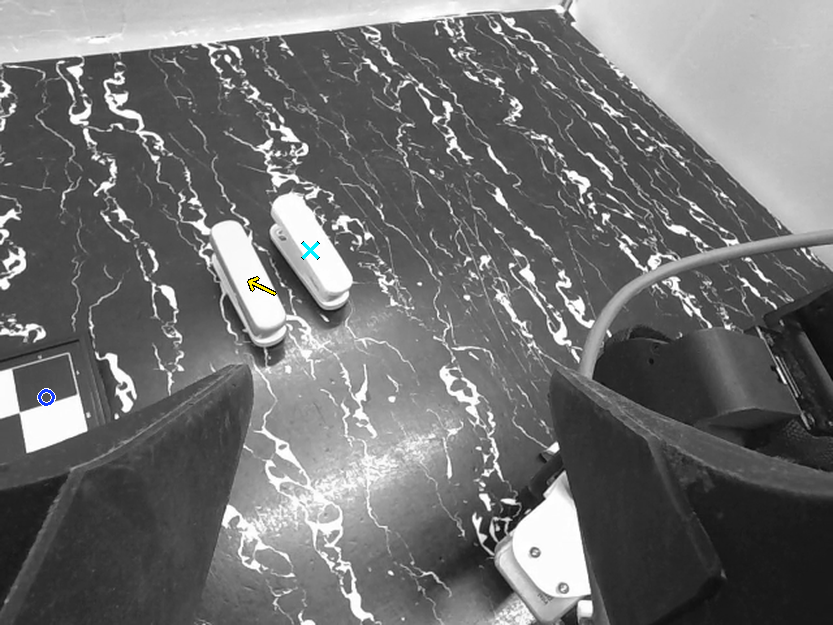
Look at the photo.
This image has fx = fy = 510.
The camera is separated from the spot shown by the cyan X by 44.0 cm.
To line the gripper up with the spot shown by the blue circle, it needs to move 25.0 cm left.
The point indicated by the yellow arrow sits 29.1 cm from the gripper's fingertips.
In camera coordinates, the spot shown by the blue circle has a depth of 35.1 cm.
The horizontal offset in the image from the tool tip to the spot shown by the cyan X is 8.2 cm left.
